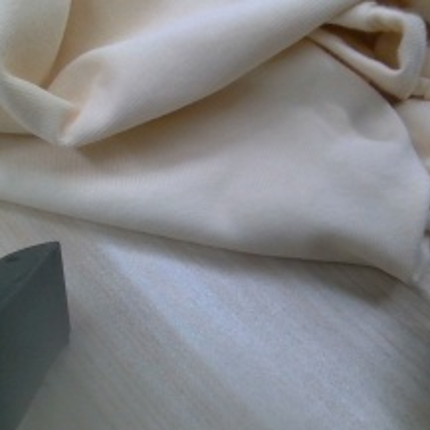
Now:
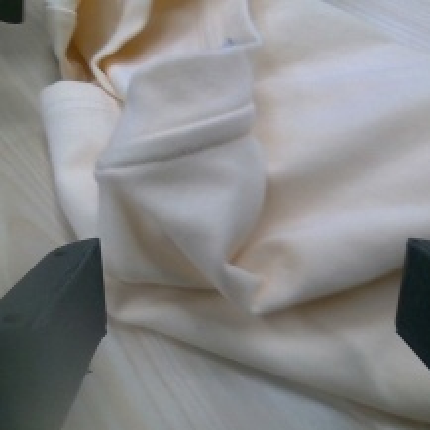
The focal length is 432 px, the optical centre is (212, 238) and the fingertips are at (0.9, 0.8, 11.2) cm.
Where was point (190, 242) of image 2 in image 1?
out of view
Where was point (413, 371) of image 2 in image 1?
[258, 200]
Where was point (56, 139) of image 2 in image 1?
out of view
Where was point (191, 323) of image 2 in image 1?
[1, 174]
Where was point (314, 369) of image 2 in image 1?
[149, 212]
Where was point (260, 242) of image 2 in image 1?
[75, 62]
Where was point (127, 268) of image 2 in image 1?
out of view
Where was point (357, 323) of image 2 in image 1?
[198, 153]
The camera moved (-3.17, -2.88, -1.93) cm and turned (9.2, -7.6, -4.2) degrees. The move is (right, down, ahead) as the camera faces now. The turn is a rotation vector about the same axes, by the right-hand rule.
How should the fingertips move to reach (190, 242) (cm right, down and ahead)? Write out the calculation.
In image 1: out of view, so can't triangulate
Depth by eye ~ 12.0 cm
Right of the camera = (x - centre x) * depth / focal length = (190 - 212) * 12.0 / 432 = -0.6 cm
Down from the camera = (y - centre y) * depth / focal length = (242 - 238) * 12.0 / 432 = 0.1 cm
Offset = (right, down, depth) - fingertips = (-0.6, 0.1, 12.0) - (0.9, 0.8, 11.2) = (-1.5, -0.7, 0.8) cm
Would the fingertips close on that exact spot? maybe
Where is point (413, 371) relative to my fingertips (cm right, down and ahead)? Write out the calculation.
In image 1: (258, 200)
Lens distortion: small
Without the rotation = (258, 200) rotated by (-9.2, 7.6, 4.2) degrees = (317, 275)
Parallax in x = 317 - 413 = -96 px
Pixels from centre = 317 - 212 = 105 px
Depth = (focal length * move right - pixels from centre * move ahead) / parallax = (432 * (-3.17) - 105 * (-1.93)) / (-96) = (-1369.44 - (-202.65)) / (-96) = -1166.79 / (-96) = 12.2 cm
Right of the camera = (x - centre x) * depth / focal length = (413 - 212) * 12.2 / 432 = 5.7 cm
Down from the camera = (y - centre y) * depth / focal length = (371 - 238) * 12.2 / 432 = 3.8 cm
Offset = (right, down, depth) - fingertips = (5.7, 3.8, 12.2) - (0.9, 0.8, 11.2) = (4.8, 3.0, 1.0) cm
Would the fingertips close on that exact spot? no
